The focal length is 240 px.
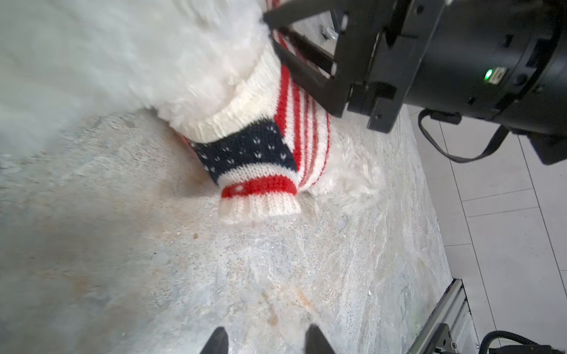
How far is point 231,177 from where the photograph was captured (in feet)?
0.452

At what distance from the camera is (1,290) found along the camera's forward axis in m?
0.094

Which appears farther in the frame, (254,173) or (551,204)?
(551,204)

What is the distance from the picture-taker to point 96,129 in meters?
0.140

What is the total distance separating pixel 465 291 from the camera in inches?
24.48

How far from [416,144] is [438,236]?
212 millimetres

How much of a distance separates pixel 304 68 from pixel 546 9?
0.377 ft

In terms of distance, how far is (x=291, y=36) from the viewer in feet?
0.614

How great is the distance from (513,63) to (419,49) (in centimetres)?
4.9

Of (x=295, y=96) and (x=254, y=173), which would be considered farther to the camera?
(x=295, y=96)

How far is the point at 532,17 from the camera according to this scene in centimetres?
13.1

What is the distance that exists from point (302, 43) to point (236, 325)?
0.205 metres

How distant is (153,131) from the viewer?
164mm

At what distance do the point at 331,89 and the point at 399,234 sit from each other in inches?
13.70

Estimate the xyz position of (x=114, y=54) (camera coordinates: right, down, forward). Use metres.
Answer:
(-0.060, -0.040, 0.085)

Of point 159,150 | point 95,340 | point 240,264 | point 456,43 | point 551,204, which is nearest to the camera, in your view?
point 95,340

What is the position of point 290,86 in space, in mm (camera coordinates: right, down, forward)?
(4, -54, 165)

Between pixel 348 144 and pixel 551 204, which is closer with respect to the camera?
pixel 348 144

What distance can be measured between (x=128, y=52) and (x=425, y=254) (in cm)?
56.4

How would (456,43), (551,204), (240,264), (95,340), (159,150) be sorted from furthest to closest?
(551,204), (240,264), (159,150), (456,43), (95,340)

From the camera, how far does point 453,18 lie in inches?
5.30

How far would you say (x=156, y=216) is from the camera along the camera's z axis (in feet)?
0.494

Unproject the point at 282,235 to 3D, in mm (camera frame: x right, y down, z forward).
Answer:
(-2, 53, 226)
